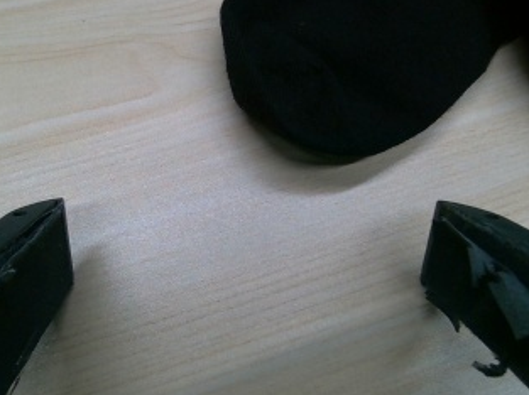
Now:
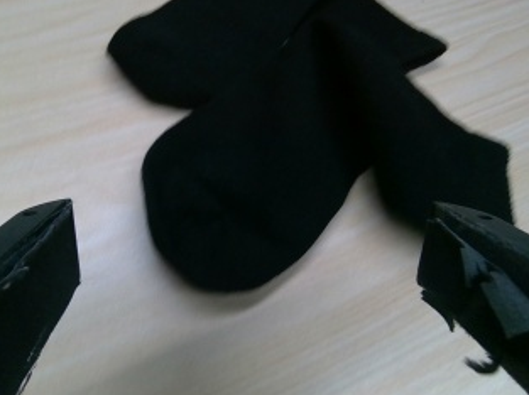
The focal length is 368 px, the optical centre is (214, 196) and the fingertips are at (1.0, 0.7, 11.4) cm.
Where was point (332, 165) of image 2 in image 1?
[465, 31]
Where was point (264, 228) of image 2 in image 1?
[378, 92]
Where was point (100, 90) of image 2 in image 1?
out of view
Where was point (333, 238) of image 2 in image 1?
[469, 115]
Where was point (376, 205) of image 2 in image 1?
[527, 81]
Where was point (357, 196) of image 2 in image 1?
[500, 70]
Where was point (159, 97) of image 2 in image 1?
out of view
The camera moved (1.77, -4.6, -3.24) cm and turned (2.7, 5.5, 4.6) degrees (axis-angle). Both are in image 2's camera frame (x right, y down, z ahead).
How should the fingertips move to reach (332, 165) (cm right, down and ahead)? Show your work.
In image 1: (465, 31)
Lens distortion: small
With the camera's turn undone = (465, 31) rotated by (-2.7, -5.5, -4.6) degrees = (400, 43)
Shift in y = 43 − 165 = -122 px
Pixels from centre = 43 − 196 = -153 px
Depth = (focal length × move down − pixels from centre × move ahead) / shift = (368 × (-4.6) − (-153) × (-3.24)) / (-122) = (-1692.8 − 495.72) / (-122) = -2188.52 / (-122) = 17.9 cm
Right of the camera = (x − centre x) × depth / focal length = (332 − 214) × 17.9 / 368 = 5.7 cm
Down from the camera = (y − centre y) × depth / focal length = (165 − 196) × 17.9 / 368 = -1.5 cm
From the fingertips = (right, down, depth) − fingertips = (5.7, -1.5, 17.9) − (1.0, 0.7, 11.4) = (4.7, -2.2, 6.5) cm
Is that point where the fingertips would close? no
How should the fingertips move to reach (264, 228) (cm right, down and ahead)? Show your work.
In image 1: (378, 92)
Lens distortion: small
With the camera's turn undone = (378, 92) rotated by (-2.7, -5.5, -4.6) degrees = (328, 103)
Shift in y = 103 − 228 = -125 px
Pixels from centre = 103 − 196 = -93 px
Depth = (focal length × move down − pixels from centre × move ahead) / shift = (368 × (-4.6) − (-93) × (-3.24)) / (-125) = (-1692.8 − 301.32) / (-125) = -1994.12 / (-125) = 16.0 cm
Right of the camera = (x − centre x) × depth / focal length = (264 − 214) × 16.0 / 368 = 2.2 cm
Down from the camera = (y − centre y) × depth / focal length = (228 − 196) × 16.0 / 368 = 1.4 cm
From the fingertips = (right, down, depth) − fingertips = (2.2, 1.4, 16.0) − (1.0, 0.7, 11.4) = (1.2, 0.7, 4.6) cm
Is that point where the fingertips would close? no
